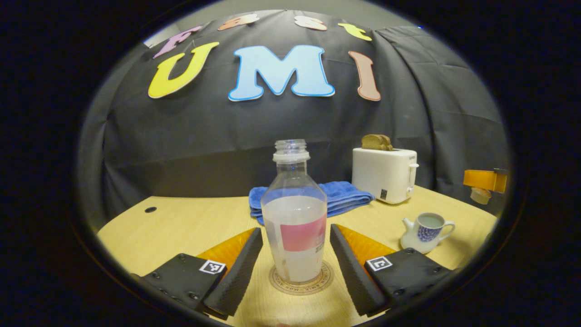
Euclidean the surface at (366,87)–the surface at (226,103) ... 0.506 m
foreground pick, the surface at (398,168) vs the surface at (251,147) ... The surface at (398,168)
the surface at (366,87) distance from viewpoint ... 0.413 m
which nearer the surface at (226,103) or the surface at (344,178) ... The surface at (226,103)
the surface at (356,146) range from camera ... 0.453 m
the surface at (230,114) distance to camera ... 0.400 m
